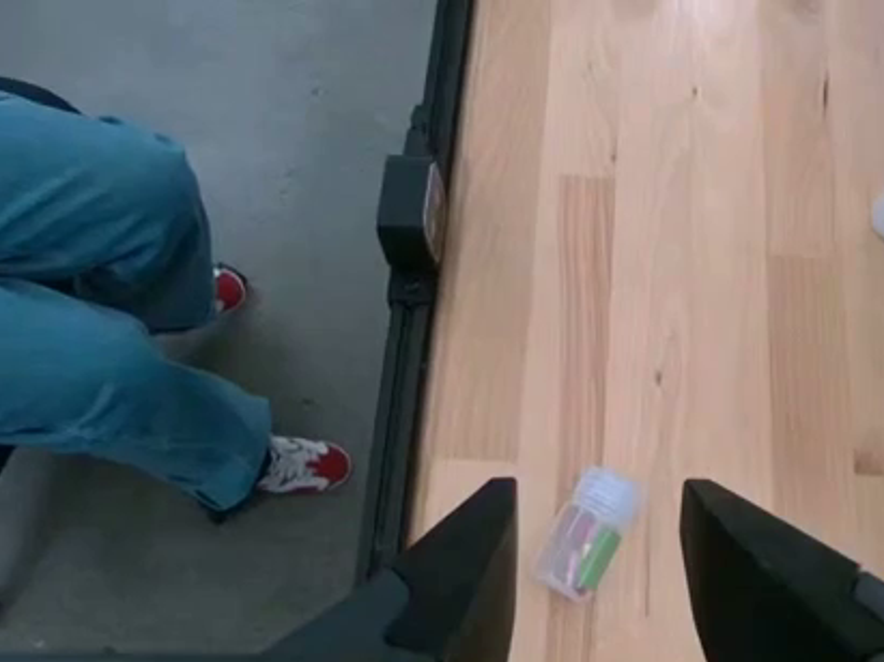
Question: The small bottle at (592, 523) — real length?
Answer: Roughly 6.3 cm.

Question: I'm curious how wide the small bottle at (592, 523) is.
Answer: Roughly 3.1 cm.

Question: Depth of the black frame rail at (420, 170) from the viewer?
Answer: Roughly 36.2 cm.

